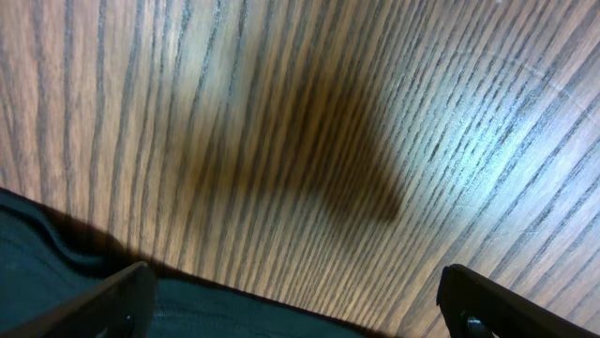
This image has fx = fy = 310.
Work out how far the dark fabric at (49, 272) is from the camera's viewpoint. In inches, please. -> 5.4 inches
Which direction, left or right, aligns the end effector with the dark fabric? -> left
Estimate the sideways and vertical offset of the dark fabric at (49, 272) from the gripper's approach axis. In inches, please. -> left: 4.5 inches, down: 1.2 inches
